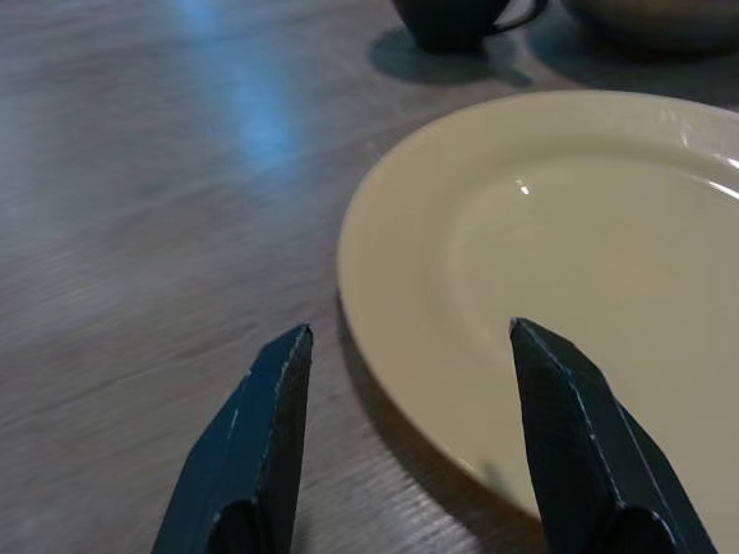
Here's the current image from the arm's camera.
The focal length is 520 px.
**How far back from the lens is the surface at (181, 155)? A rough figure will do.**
About 27 centimeters from the camera.

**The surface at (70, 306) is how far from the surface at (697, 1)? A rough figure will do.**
Approximately 32 centimeters.

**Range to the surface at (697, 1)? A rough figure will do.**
The surface at (697, 1) sits about 26 centimeters away.

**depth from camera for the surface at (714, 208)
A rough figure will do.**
Maybe 21 centimeters.

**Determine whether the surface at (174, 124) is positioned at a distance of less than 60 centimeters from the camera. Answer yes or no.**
yes

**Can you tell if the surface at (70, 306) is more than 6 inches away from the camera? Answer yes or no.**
yes

